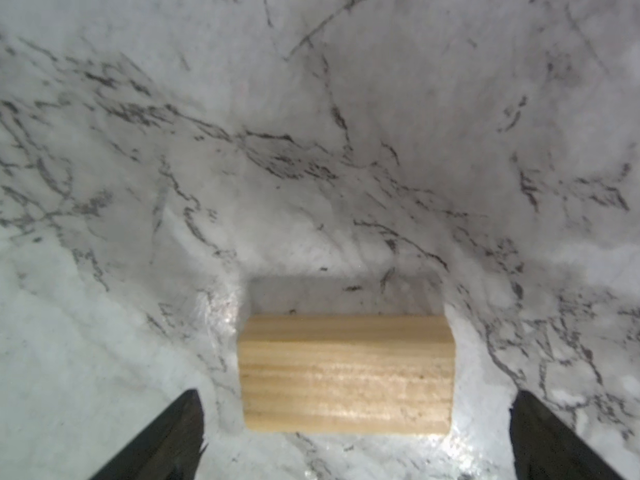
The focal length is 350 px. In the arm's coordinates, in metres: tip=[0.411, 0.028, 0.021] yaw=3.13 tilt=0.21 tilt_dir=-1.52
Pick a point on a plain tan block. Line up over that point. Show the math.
Plain tan block: at (346, 373)
Spot straight below the gripper: (351, 402)
Error right in the image ≈ -0.001 m
Error up in the image ≈ 0.009 m
Image right, in the arm's axes = (cos(yaw), sin(yaw)) = (cos(3.13), sin(3.13)) = (-1.000, 0.012)
Image up, in the arm's axes = (-sin(yaw), cos(yaw)) = (-0.012, -1.000)
Move = error right × image right + error up × image up = -0.001 × (-1.000, 0.012) + 0.009 × (-0.012, -1.000) = (0.001, -0.009) m
New position = tip + move = (0.411, 0.028) + (0.001, -0.009) = (0.412, 0.019) m
Distance to move = √(0.001² + (-0.009)²) = 0.009 m
Already lined up (within 0.02 m)? 0.009 < 0.02, so yes
